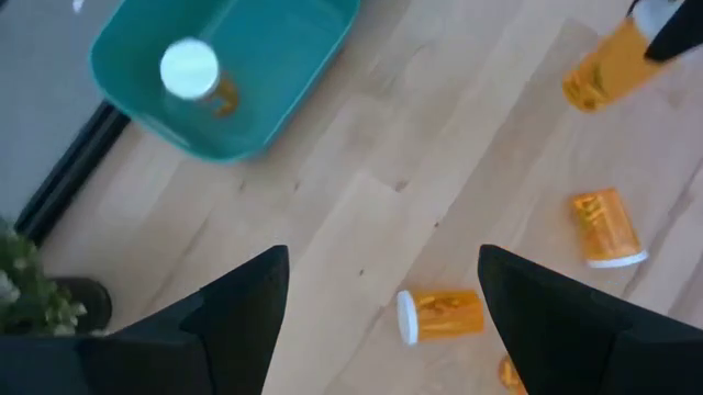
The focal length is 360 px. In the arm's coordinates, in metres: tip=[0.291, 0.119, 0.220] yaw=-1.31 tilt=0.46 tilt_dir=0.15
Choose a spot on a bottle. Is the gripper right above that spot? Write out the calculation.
Bottle: pixel (657, 33)
Where the gripper would land: (353, 247)
Gap right in the image ≈ 0.170 m
Gap up in the image ≈ 0.124 m
Image right, in the arm's axes = (cos(yaw), sin(yaw)) = (cos(-1.31), sin(-1.31)) = (0.258, -0.966)
Image up, in the arm's axes = (-sin(yaw), cos(yaw)) = (0.966, 0.258)
Move = gap right × image right + gap up × image up = 0.170 × (0.258, -0.966) + 0.124 × (0.966, 0.258) = (0.164, -0.132) m
New position = tip + move = (0.291, 0.119) + (0.164, -0.132) = (0.455, -0.013) m
Distance to move = √(0.164² + (-0.132)²) = 0.211 m
Lined up (within 0.02 m)? 0.211 ≥ 0.02, so no
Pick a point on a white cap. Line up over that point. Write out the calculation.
White cap: pixel (189, 67)
Where the gripper would land: (353, 247)
Gap right in the image ≈ -0.129 m
Gap up in the image ≈ 0.140 m
Image right, in the arm's axes = (cos(yaw), sin(yaw)) = (cos(-1.31), sin(-1.31)) = (0.258, -0.966)
Image up, in the arm's axes = (-sin(yaw), cos(yaw)) = (0.966, 0.258)
Move = gap right × image right + gap up × image up = -0.129 × (0.258, -0.966) + 0.140 × (0.966, 0.258) = (0.102, 0.161) m
New position = tip + move = (0.291, 0.119) + (0.102, 0.161) = (0.393, 0.280) m
Distance to move = √(0.102² + 0.161²) = 0.191 m
Lined up to begin with (within 0.02 m)? 0.191 ≥ 0.02, so no
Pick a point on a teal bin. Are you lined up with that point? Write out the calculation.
Teal bin: pixel (275, 38)
Where the gripper would land: (353, 247)
Gap right in the image ≈ -0.075 m
Gap up in the image ≈ 0.202 m
Image right, in the arm's axes = (cos(yaw), sin(yaw)) = (cos(-1.31), sin(-1.31)) = (0.258, -0.966)
Image up, in the arm's axes = (-sin(yaw), cos(yaw)) = (0.966, 0.258)
Move = gap right × image right + gap up × image up = -0.075 × (0.258, -0.966) + 0.202 × (0.966, 0.258) = (0.176, 0.125) m
New position = tip + move = (0.291, 0.119) + (0.176, 0.125) = (0.467, 0.244) m
Distance to move = √(0.176² + 0.125²) = 0.216 m
Lined up (within 0.02 m)? 0.216 ≥ 0.02, so no
